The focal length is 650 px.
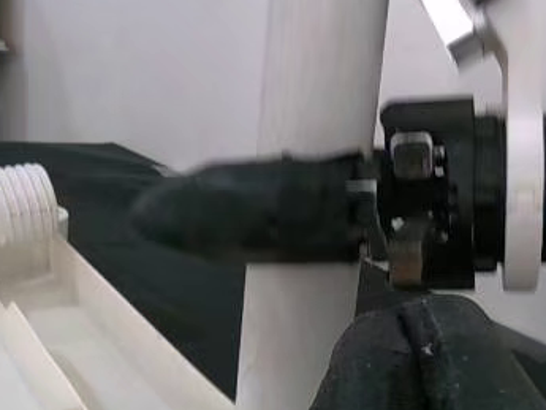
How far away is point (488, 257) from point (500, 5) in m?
0.07

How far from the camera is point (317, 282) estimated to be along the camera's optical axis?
0.20m

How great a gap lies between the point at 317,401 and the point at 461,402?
1.9 cm

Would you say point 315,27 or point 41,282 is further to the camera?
point 41,282

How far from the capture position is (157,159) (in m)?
0.84

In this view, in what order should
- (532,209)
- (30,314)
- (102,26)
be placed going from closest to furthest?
(532,209), (30,314), (102,26)

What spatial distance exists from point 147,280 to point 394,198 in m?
0.34

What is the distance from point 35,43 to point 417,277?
100.6cm

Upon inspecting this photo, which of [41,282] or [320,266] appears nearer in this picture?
[320,266]

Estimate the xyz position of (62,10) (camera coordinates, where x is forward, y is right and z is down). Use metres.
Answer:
(0.986, -0.295, -0.275)

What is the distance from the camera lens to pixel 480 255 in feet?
0.58

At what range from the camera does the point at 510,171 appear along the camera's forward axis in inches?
6.57

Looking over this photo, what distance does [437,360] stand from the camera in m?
0.07

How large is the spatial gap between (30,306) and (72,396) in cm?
15.3

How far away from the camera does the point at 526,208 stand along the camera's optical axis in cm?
16.6

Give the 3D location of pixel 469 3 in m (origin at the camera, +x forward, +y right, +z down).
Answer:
(0.178, 0.055, -0.057)

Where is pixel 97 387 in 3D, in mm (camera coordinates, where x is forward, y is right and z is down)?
(343, -92, 96)

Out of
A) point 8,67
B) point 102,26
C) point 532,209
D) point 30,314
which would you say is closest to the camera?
point 532,209

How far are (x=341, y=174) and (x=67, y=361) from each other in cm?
24.7

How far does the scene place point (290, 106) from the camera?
19.1 cm

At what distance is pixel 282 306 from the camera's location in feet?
0.66

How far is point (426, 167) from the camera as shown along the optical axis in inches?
6.74

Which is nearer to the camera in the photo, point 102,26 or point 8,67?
point 102,26
